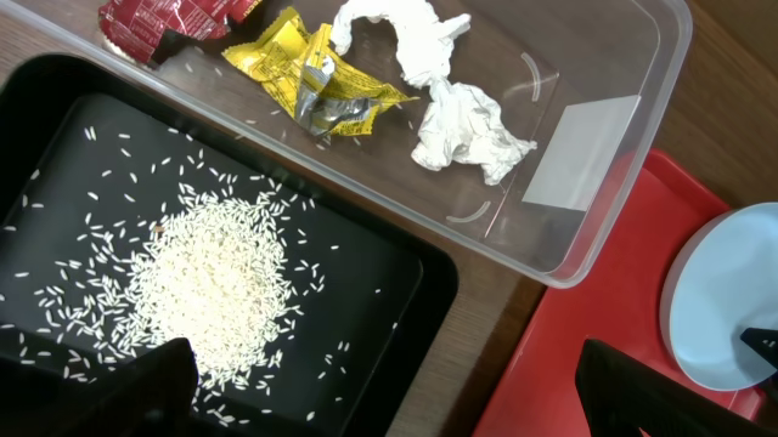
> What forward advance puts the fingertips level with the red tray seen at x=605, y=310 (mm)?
212 mm
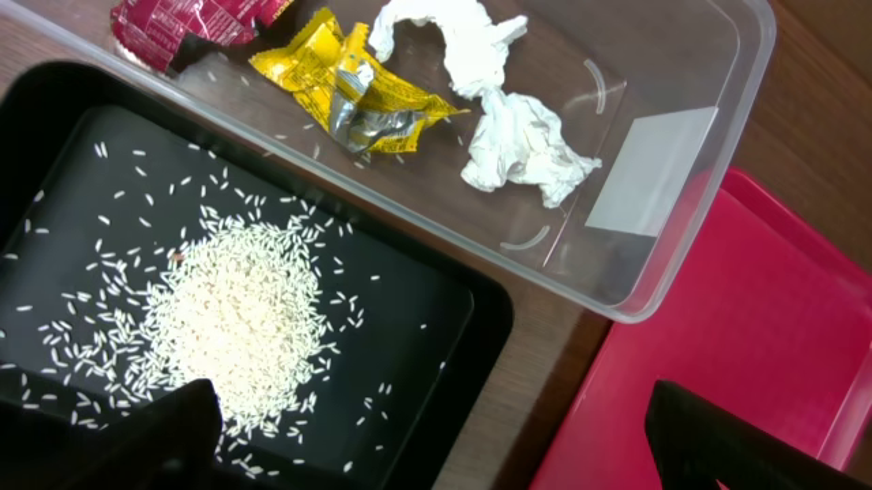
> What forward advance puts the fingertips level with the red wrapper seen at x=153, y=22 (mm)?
169 mm
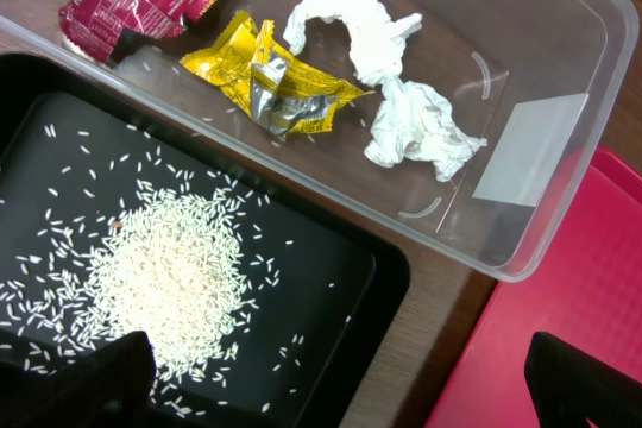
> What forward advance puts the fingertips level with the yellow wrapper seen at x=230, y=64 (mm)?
193 mm
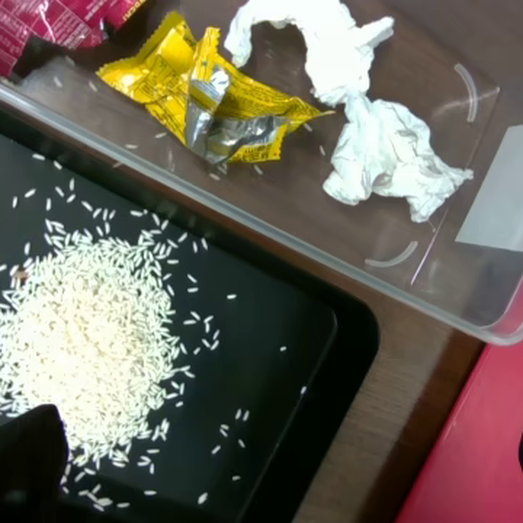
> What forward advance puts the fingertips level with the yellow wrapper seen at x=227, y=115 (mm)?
179 mm
